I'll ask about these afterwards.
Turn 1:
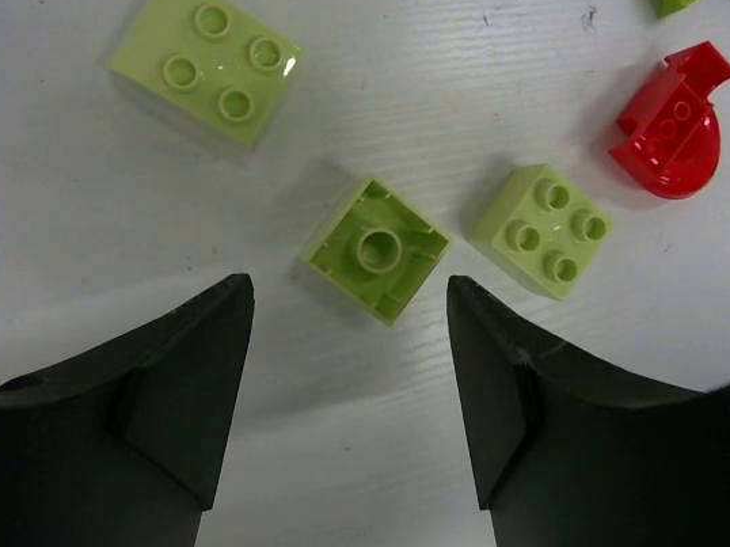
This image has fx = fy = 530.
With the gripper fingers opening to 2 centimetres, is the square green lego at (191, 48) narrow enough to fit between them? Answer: Nope.
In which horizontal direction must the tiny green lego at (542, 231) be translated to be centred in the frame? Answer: Left.
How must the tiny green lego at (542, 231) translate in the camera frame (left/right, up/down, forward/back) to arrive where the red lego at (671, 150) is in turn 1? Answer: 4.6 centimetres to the right, then 2.7 centimetres up, then 1.1 centimetres forward.
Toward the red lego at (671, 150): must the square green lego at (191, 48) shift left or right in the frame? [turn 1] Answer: Right.
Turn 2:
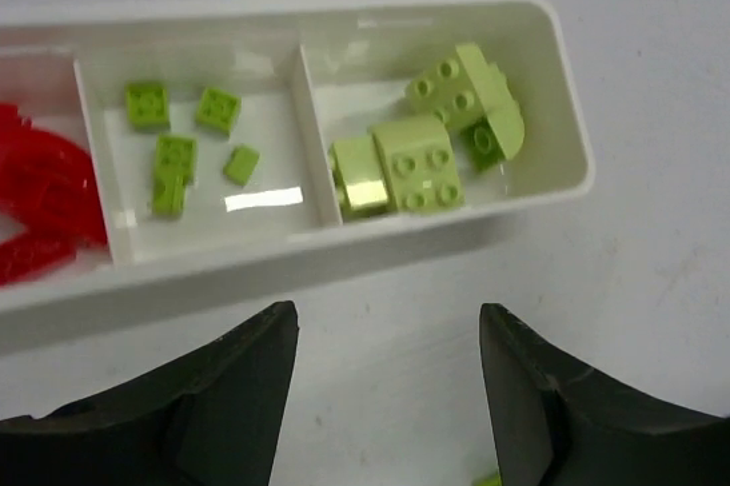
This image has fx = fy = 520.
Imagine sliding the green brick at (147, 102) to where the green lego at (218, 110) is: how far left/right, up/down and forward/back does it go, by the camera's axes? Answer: 2.7 centimetres to the right, then 0.1 centimetres down, then 1.1 centimetres forward.
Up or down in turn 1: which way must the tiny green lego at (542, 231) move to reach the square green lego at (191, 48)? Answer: Up.
